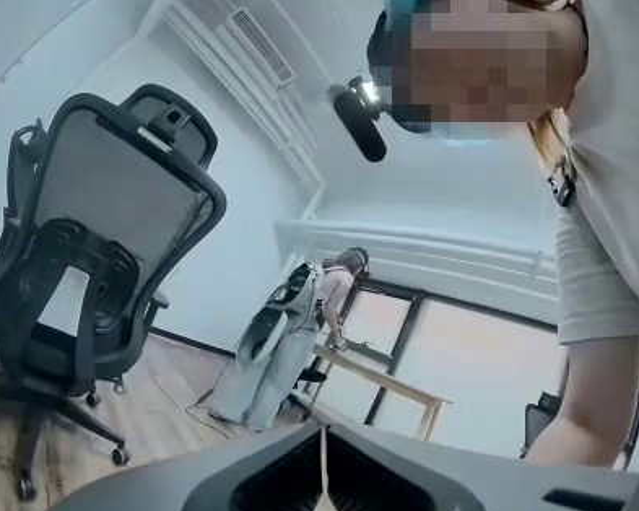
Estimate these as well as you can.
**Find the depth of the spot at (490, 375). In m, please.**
1.93

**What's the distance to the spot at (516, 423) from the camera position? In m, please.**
1.55

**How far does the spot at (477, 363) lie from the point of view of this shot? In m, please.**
2.06

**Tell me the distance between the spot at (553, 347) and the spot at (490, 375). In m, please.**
0.73

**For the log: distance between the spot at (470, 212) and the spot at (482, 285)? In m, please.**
0.86

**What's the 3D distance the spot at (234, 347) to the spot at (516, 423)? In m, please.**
3.50

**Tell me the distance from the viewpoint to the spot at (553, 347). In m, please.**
1.74

